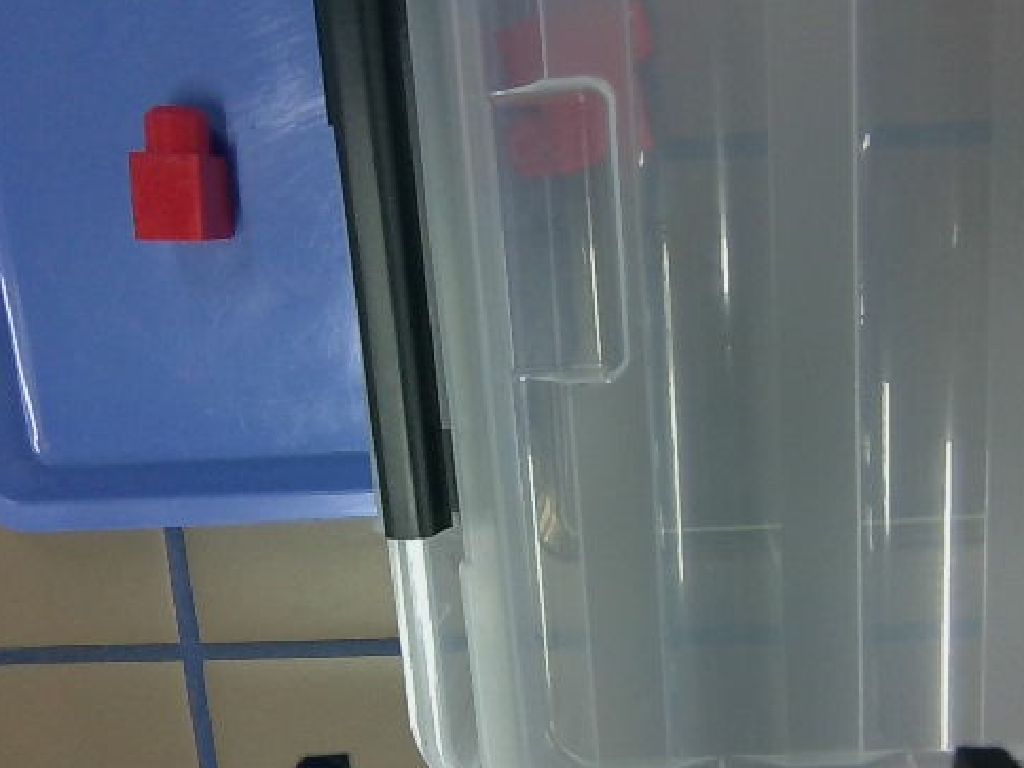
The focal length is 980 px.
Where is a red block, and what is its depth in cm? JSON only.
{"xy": [180, 183], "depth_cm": 42.0}
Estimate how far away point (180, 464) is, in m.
0.48
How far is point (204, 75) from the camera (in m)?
0.44
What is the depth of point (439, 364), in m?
0.29
